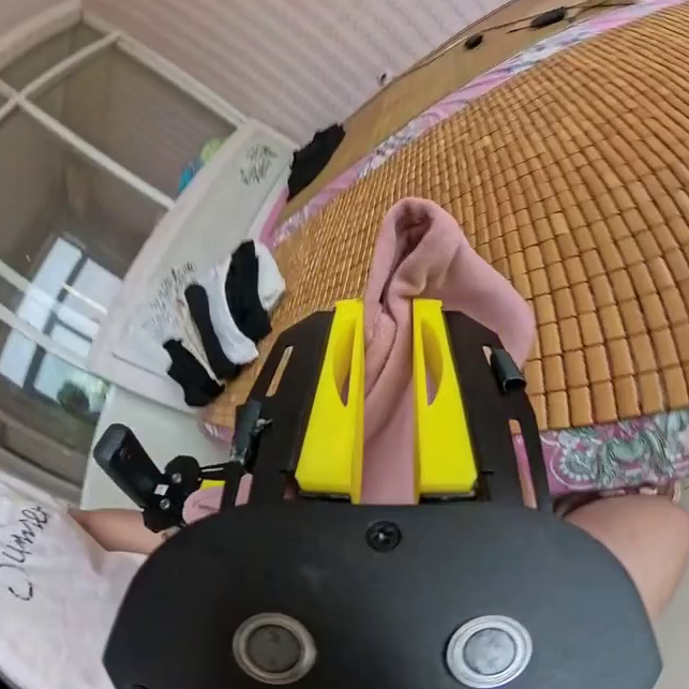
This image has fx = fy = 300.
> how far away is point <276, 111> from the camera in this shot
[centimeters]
159.9cm
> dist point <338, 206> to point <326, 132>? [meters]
0.939m
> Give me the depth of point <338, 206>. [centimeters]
95.4cm
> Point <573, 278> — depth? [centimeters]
28.1cm
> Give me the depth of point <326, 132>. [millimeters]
1488mm
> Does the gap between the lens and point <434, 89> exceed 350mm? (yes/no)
yes
